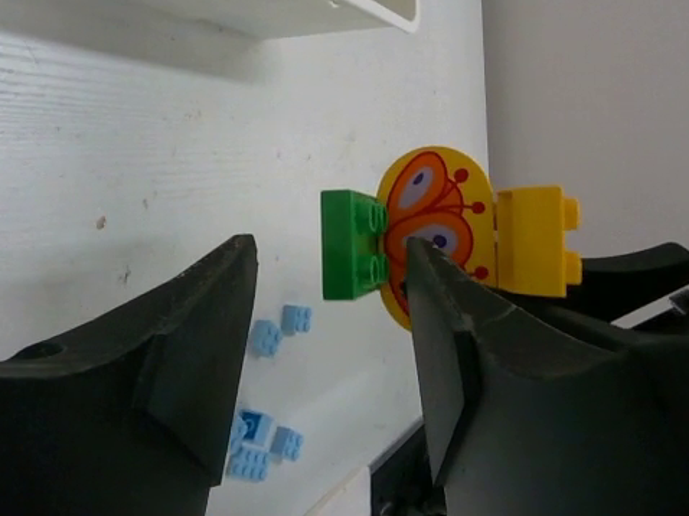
**How wide does the yellow lego seen at column 535, row 218 measure? (Unit: cm) Just the number.**
1.9

**Give the true size of the yellow lego seen at column 535, row 218 along its longest axis. (Unit: cm) Just the number.**
3.2

**What's the distance to the green brick seen at column 355, row 268 from the camera position? (Unit: cm) Just the number.**
16.1

**how far between the green brick seen at column 355, row 268 and the yellow lego seen at column 535, row 218
(Unit: cm) Just the number.**
5.5

